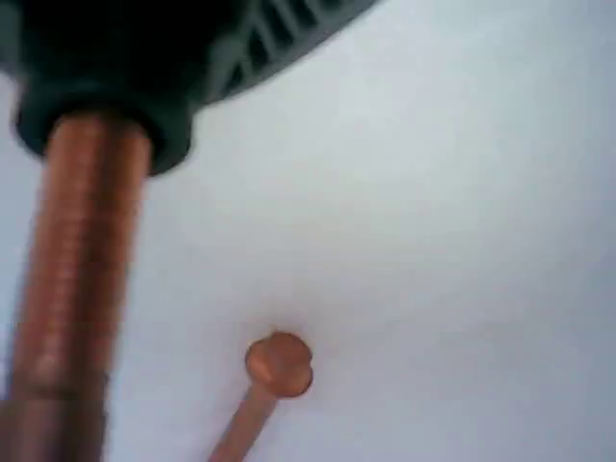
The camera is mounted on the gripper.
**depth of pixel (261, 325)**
0.24 m.

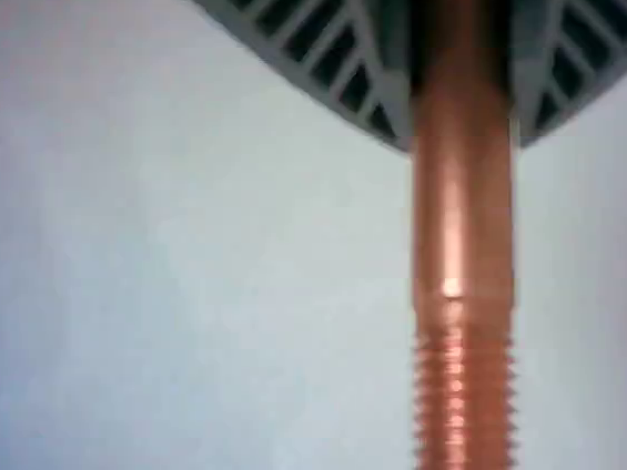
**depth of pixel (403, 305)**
0.20 m.

